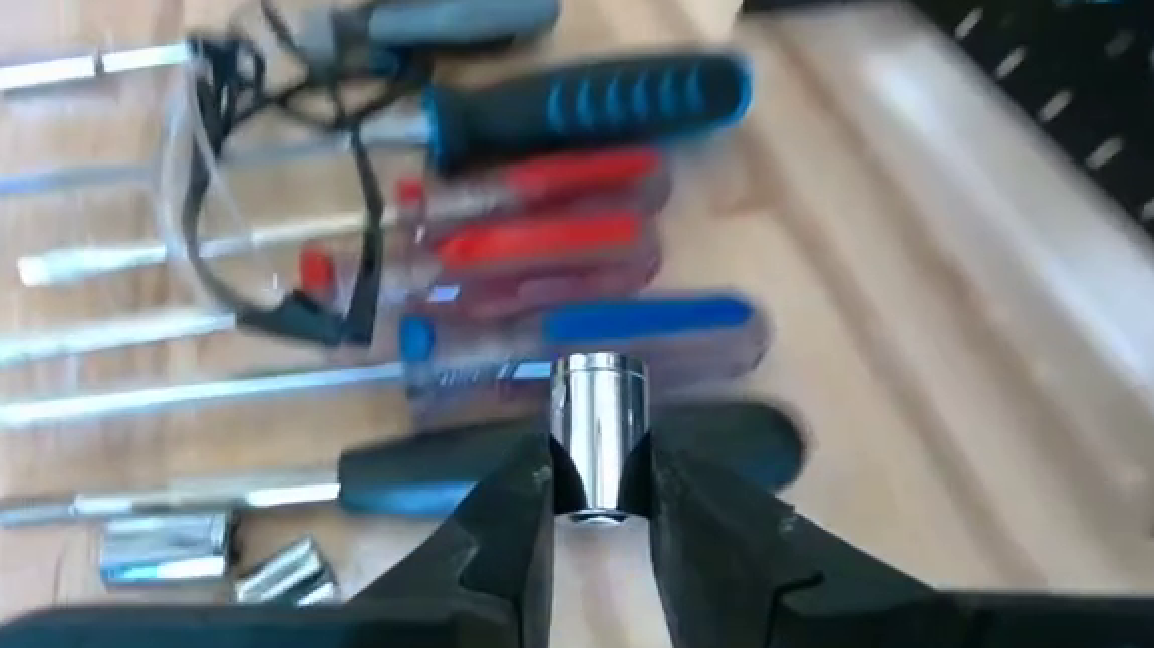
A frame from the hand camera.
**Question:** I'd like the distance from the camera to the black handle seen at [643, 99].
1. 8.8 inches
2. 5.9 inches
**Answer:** 1. 8.8 inches

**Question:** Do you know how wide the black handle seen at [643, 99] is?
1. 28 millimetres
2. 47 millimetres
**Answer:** 1. 28 millimetres

